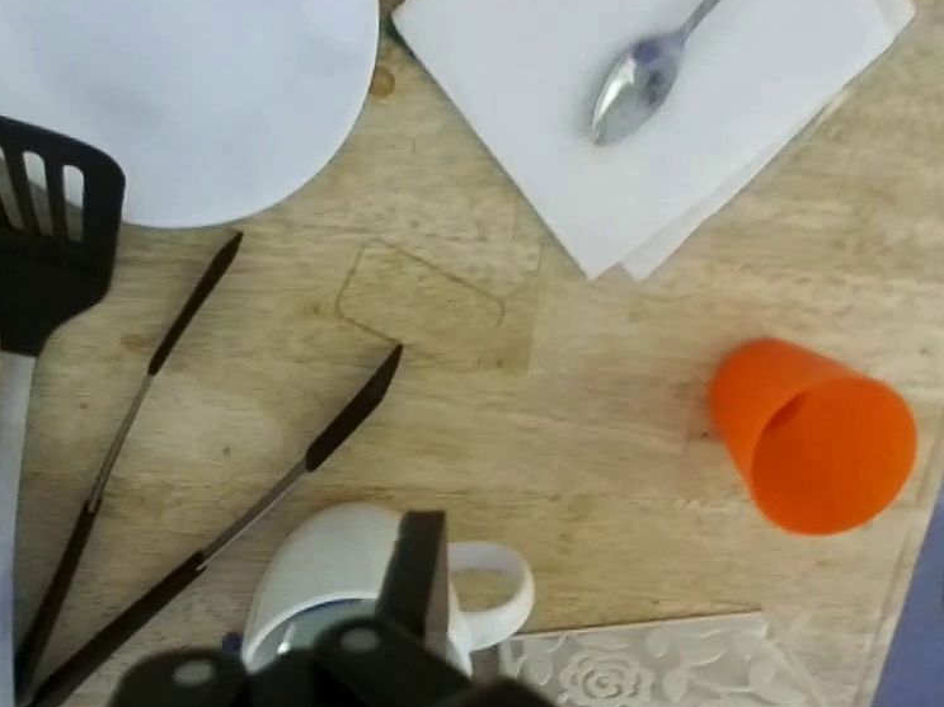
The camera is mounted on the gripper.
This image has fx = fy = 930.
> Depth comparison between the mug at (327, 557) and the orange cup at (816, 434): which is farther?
The orange cup.
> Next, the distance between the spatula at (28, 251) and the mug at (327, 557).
Approx. 175 mm.
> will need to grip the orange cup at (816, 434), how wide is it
Approx. 101 mm.
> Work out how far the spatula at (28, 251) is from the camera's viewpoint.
Approx. 382 mm.
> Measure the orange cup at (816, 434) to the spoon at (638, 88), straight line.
Approx. 179 mm.
